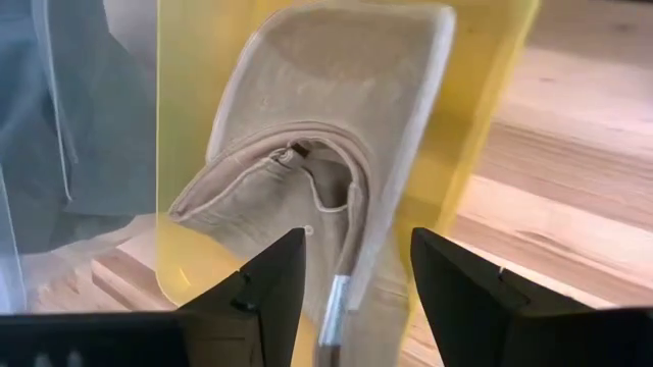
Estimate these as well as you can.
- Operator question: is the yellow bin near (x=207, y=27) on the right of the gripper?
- no
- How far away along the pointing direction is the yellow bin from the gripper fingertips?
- 16.0 centimeters
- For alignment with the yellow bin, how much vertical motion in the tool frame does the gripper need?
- 7.9 centimeters up
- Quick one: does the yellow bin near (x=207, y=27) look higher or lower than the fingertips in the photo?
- higher
